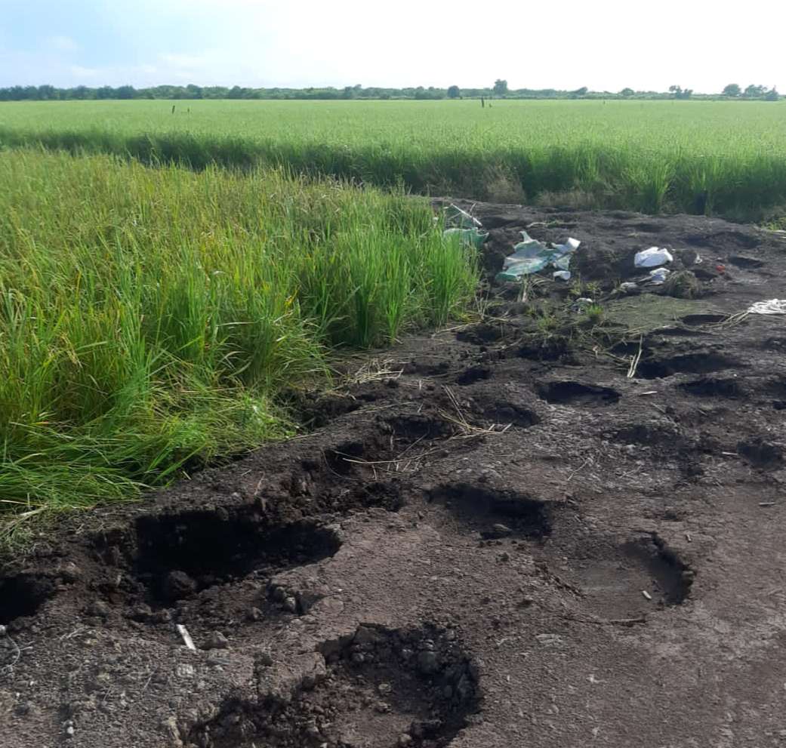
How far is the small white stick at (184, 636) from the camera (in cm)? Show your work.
Opposite edges: (179, 623), (193, 651)
Physical size ≈ 8.8 cm
Apparent size = √((193 - 179)² + (651 - 623)²) = 31 px
Focal length ≈ 800 px
Depth = focal length · physical size / apparent size = 800 · 8.8 / 31 = 227.1 cm
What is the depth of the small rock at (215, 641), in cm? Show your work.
Opposite edges: (201, 645), (229, 644)
Physical size ≈ 7.7 cm
Apparent size = √((229 - 201)² + (645 - 644)²) = 28 px
Depth = focal length · physical size / apparent size = 800 · 7.7 / 28 = 220.0 cm
